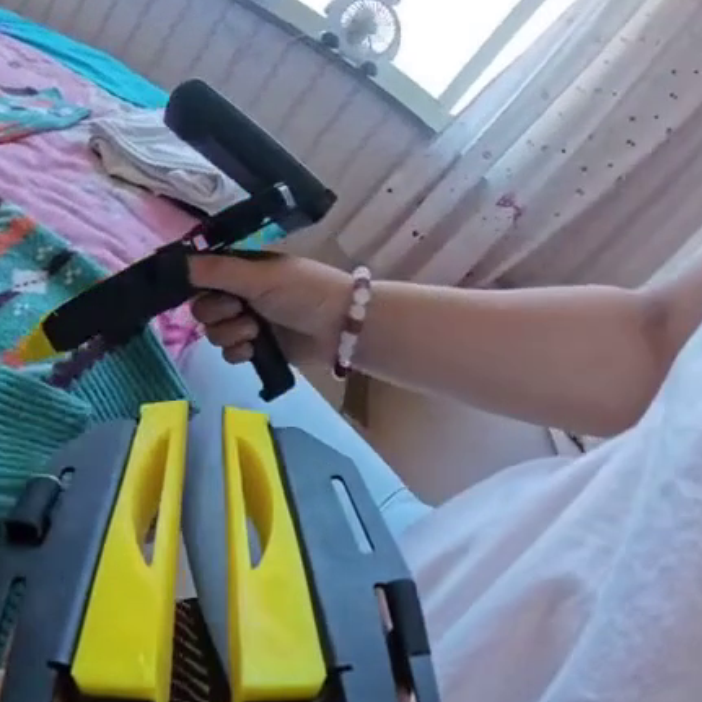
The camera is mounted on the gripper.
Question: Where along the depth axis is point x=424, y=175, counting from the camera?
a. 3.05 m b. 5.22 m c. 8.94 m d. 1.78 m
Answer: d. 1.78 m

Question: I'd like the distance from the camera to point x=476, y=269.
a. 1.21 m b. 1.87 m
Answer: b. 1.87 m

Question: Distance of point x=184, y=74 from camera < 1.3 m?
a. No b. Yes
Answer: a. No

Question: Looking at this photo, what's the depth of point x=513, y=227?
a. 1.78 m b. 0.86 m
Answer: a. 1.78 m

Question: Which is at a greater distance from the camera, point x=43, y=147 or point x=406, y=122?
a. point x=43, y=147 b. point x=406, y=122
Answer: b. point x=406, y=122

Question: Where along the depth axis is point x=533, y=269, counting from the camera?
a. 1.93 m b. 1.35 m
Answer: a. 1.93 m

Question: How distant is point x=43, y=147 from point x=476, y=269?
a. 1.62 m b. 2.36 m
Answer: a. 1.62 m

